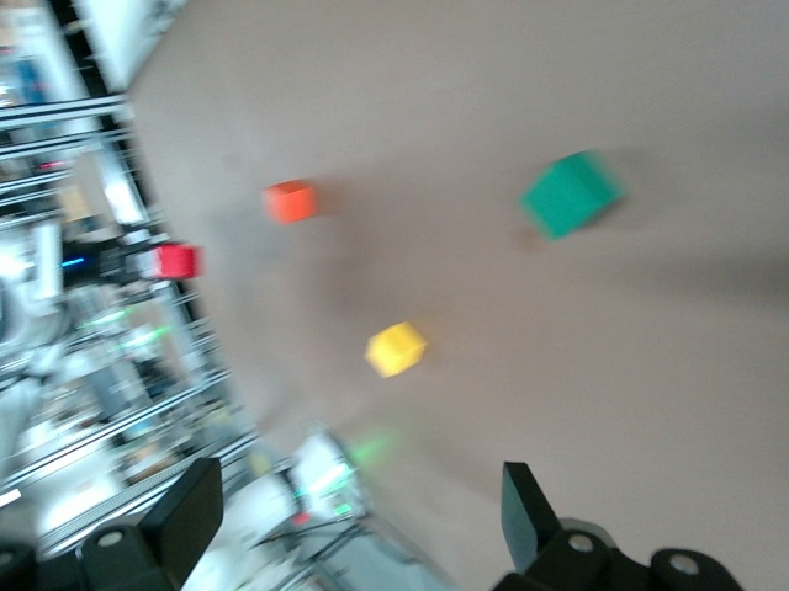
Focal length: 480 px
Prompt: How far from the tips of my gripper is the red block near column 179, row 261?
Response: 41.0 cm.

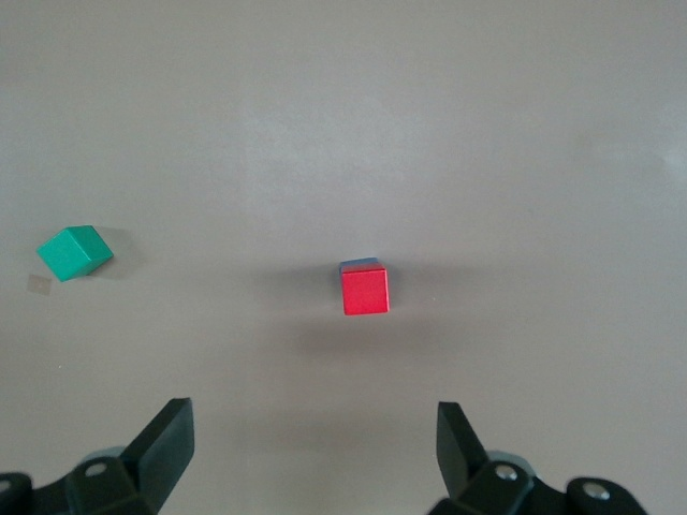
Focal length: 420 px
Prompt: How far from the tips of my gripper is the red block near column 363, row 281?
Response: 29.3 cm.

